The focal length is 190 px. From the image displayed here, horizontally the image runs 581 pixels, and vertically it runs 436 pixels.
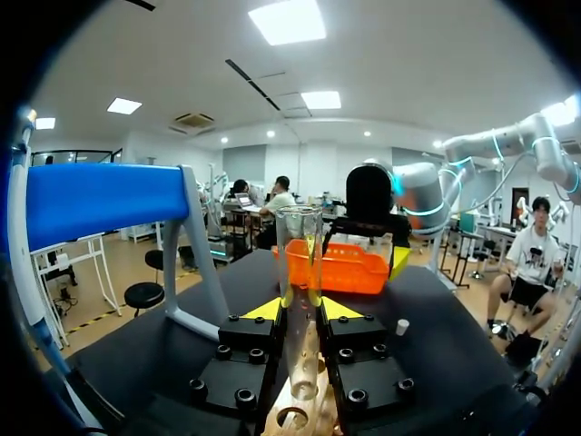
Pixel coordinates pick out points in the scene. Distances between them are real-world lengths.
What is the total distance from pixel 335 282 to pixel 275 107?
354.6cm

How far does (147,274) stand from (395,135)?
5333 mm

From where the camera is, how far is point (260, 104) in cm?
294.2

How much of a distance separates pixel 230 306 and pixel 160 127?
4.813 m

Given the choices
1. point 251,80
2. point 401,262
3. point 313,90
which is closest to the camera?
point 401,262

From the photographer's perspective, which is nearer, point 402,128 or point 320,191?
point 402,128

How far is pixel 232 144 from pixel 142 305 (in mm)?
5430

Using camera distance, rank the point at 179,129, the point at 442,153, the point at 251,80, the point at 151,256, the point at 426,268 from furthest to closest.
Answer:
1. the point at 442,153
2. the point at 179,129
3. the point at 251,80
4. the point at 151,256
5. the point at 426,268

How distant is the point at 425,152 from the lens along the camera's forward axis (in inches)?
173.34

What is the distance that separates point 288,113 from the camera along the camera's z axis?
334.8 cm

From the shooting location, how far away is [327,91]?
2409mm

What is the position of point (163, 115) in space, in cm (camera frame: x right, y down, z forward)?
(-270.1, -221.4, 262.3)

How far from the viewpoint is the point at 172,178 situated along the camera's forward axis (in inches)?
7.80

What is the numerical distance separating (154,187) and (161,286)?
1269mm

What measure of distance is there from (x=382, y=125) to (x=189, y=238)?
13.636ft

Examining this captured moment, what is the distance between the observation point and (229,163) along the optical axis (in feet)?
18.178

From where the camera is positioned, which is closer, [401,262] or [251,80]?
[401,262]

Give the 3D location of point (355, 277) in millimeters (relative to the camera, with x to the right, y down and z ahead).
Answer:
(132, 120, 437)

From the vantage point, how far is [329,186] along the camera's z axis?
507.4 cm

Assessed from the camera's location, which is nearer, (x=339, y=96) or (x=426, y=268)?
(x=426, y=268)

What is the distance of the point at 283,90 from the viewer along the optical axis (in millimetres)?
2442

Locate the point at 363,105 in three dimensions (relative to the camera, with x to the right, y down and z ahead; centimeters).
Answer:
(111.0, -212.8, 276.0)

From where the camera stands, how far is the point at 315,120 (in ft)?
11.415
